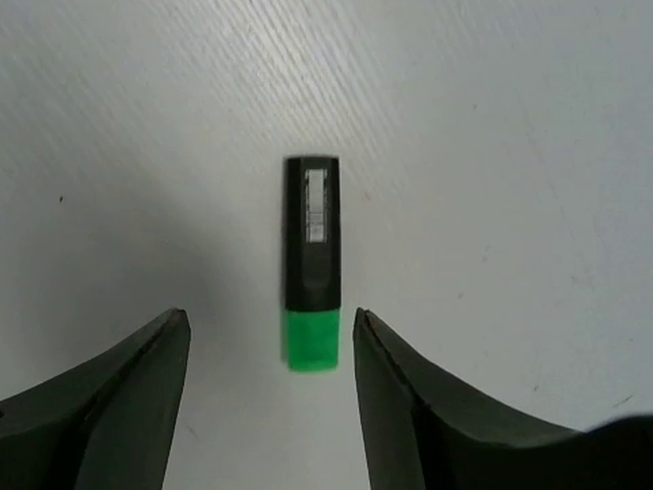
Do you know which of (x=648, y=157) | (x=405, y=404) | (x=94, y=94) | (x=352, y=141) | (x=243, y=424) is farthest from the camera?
(x=648, y=157)

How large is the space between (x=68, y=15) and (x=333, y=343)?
18.6 cm

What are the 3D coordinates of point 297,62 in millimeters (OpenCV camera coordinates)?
(-13, -81, 239)

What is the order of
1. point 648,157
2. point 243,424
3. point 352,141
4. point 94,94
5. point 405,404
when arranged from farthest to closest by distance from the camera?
point 648,157 > point 243,424 > point 352,141 > point 94,94 > point 405,404

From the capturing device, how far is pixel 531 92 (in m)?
0.270

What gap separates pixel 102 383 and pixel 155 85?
0.558ft

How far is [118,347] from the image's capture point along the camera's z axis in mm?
107

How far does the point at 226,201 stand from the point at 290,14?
87 millimetres

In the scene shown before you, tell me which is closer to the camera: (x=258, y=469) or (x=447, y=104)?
(x=447, y=104)

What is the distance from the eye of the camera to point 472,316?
294 millimetres

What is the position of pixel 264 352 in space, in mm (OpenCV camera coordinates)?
(-32, 55, 269)

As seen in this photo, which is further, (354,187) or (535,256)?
(535,256)

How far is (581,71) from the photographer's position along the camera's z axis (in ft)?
0.900

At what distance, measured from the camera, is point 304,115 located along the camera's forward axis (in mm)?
245

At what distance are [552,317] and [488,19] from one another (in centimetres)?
16.5

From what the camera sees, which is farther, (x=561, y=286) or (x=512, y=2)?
(x=561, y=286)

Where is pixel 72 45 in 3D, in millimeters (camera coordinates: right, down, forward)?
(-105, -83, 214)

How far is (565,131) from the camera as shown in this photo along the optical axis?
280mm

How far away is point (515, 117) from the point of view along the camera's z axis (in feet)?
0.890

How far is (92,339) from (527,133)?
23.7cm

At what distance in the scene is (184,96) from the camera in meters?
0.230

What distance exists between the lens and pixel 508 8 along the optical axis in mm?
257

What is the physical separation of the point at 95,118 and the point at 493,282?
0.706 ft
